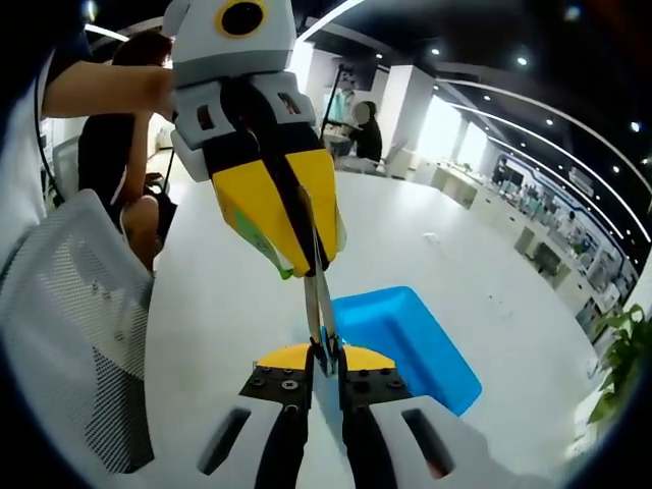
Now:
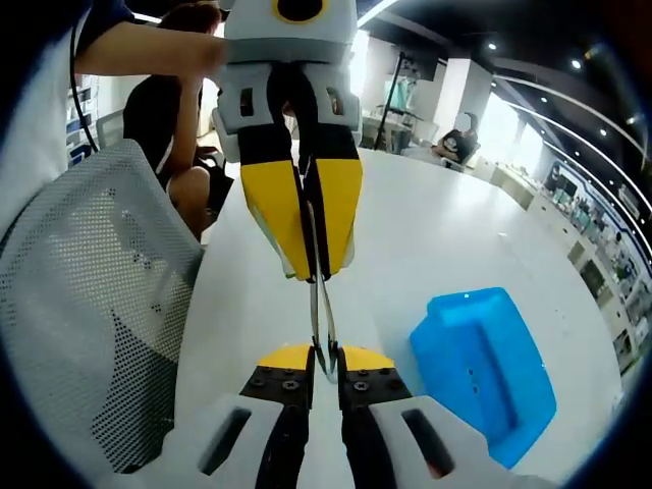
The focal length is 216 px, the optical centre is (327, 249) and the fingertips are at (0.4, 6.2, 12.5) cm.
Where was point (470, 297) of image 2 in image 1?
[375, 297]
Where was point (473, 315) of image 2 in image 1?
[382, 312]
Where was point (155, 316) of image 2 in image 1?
[118, 342]
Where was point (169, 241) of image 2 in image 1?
[126, 273]
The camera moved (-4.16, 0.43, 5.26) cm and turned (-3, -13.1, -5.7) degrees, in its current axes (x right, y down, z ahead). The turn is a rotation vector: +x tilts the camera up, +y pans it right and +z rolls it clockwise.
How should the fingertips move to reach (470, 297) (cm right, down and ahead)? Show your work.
Match in image 1: (375, 297)
Lens distortion: too large to triangulate
Estimated depth ≈ 16.4 cm
Right of the camera ≈ 13.1 cm
Down from the camera ≈ 4.5 cm
Offset = (right, down, depth) - fingertips = (13.1, 4.5, 16.4) - (0.4, 6.2, 12.5) = (12.7, -1.7, 3.9) cm
Would the fingertips close on that exact spot? no
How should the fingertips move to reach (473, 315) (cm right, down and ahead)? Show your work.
Match in image 1: (382, 312)
Lens distortion: too large to triangulate
Estimated depth ≈ 19.0 cm
Right of the camera ≈ 16.0 cm
Down from the camera ≈ 7.2 cm
Offset = (right, down, depth) - fingertips = (16.0, 7.2, 19.0) - (0.4, 6.2, 12.5) = (15.6, 1.0, 6.5) cm
Would the fingertips close on that exact spot? no
